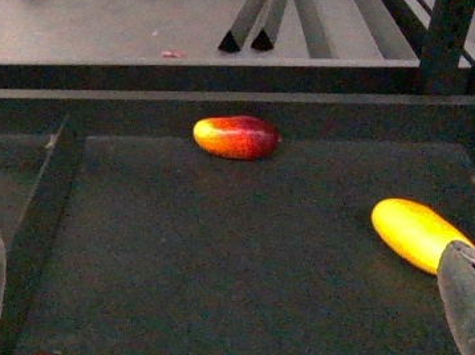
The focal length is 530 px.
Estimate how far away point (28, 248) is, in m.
0.61
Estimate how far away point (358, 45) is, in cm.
109.5
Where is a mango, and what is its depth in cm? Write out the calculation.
Position in the image: (409, 227)
Opposite edges: (402, 256), (435, 213)
Span in the image = sqrt((435 - 402)^2 + (256 - 213)^2) = 54 px
Actual span: about 6.4 cm
Distance = focal length * actual span / span in the image = 530 * 6.4 / 54 = 62.8 cm
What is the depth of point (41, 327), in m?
0.56
